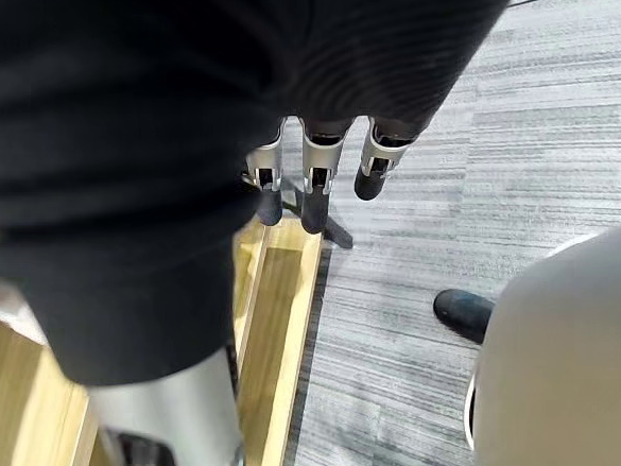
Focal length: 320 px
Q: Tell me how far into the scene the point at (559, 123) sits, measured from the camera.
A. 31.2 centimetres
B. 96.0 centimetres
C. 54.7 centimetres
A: C. 54.7 centimetres
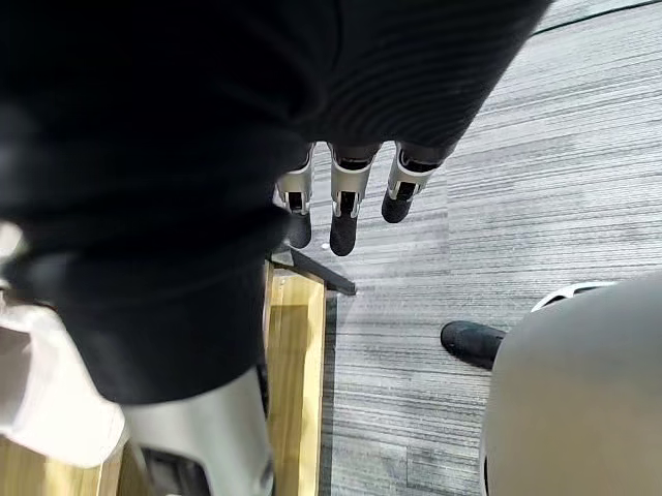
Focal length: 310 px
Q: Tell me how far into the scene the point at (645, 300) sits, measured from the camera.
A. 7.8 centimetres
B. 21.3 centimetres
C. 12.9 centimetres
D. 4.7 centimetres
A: C. 12.9 centimetres
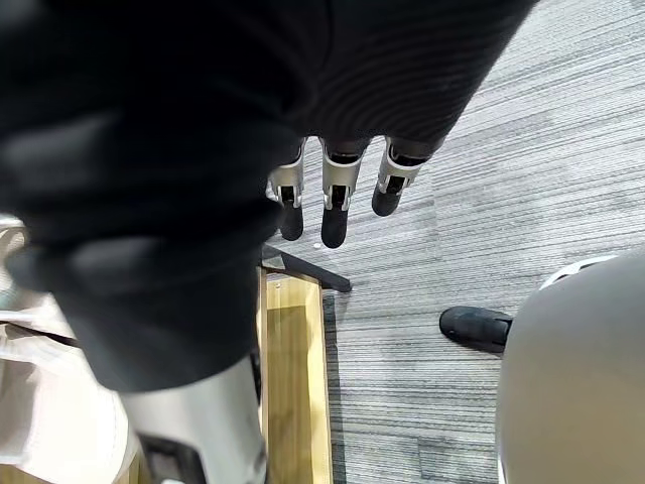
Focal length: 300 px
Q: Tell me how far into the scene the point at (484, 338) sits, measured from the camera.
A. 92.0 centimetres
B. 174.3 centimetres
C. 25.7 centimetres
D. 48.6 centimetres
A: D. 48.6 centimetres
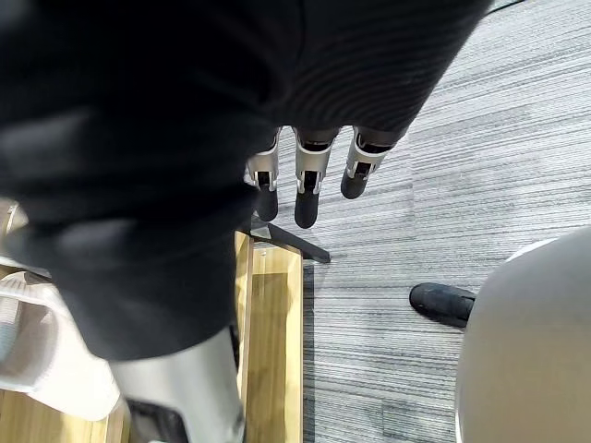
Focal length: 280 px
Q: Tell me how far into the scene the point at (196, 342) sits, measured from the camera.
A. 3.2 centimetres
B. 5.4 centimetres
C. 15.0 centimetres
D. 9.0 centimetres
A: B. 5.4 centimetres
